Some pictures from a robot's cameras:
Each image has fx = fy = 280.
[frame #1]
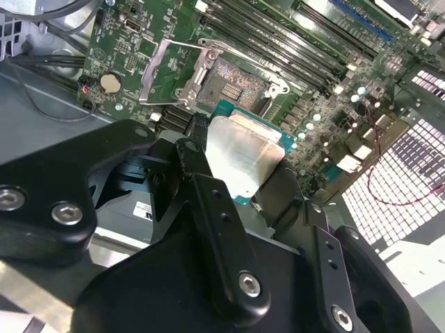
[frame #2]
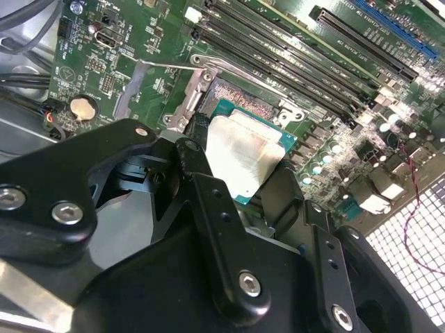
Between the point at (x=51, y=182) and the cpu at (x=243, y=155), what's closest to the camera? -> The point at (x=51, y=182), I think.
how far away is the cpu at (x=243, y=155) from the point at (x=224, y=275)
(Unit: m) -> Straight line: 0.092 metres.
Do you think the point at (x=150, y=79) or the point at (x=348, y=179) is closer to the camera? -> The point at (x=150, y=79).
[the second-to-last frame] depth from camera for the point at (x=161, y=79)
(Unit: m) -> Roughly 0.281 metres.
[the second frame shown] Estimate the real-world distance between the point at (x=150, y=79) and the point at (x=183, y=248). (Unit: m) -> Looks like 0.175 metres.
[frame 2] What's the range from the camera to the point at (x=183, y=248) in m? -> It's 0.071 metres away.
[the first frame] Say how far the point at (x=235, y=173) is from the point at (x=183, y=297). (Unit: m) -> I get 0.095 metres.
